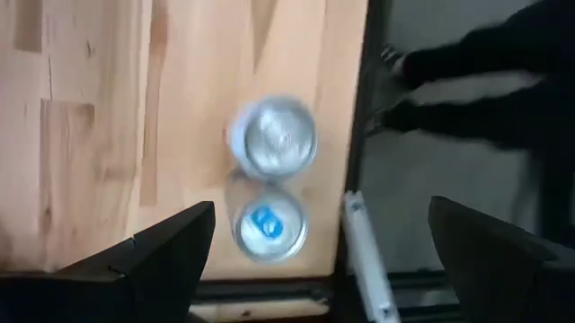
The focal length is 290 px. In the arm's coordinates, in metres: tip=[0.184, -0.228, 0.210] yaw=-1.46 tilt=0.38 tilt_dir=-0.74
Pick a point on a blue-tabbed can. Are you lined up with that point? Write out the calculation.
Blue-tabbed can: at (268, 227)
Going straight down, the gripper lands at: (263, 177)
Offset right in the image: about 0.001 m
Offset up in the image: about -0.033 m
Image right, in the arm's axes = (cos(yaw), sin(yaw)) = (cos(-1.46), sin(-1.46)) = (0.111, -0.994)
Image up, in the arm's axes = (-sin(yaw), cos(yaw)) = (0.994, 0.111)
Move = offset right * image right + offset up * image up = 0.001 * (0.111, -0.994) + (-0.033) * (0.994, 0.111) = (-0.033, -0.005) m
Target = tip + move = (0.184, -0.228) + (-0.033, -0.005) = (0.151, -0.233) m
Distance to move = sqrt((-0.033)^2 + (-0.005)^2) = 0.033 m
Lined up (within 0.02 m)? 0.033 >= 0.02, so no
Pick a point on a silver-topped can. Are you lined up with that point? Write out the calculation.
Silver-topped can: at (272, 137)
Going straight down, the gripper lands at: (263, 177)
Offset right in the image: about 0.007 m
Offset up in the image: about 0.027 m
Image right, in the arm's axes = (cos(yaw), sin(yaw)) = (cos(-1.46), sin(-1.46)) = (0.111, -0.994)
Image up, in the arm's axes = (-sin(yaw), cos(yaw)) = (0.994, 0.111)
Move = offset right * image right + offset up * image up = 0.007 * (0.111, -0.994) + 0.027 * (0.994, 0.111) = (0.028, -0.004) m
Target = tip + move = (0.184, -0.228) + (0.028, -0.004) = (0.212, -0.232) m
Distance to move = sqrt(0.028^2 + (-0.004)^2) = 0.028 m
Lined up (within 0.02 m)? 0.028 >= 0.02, so no
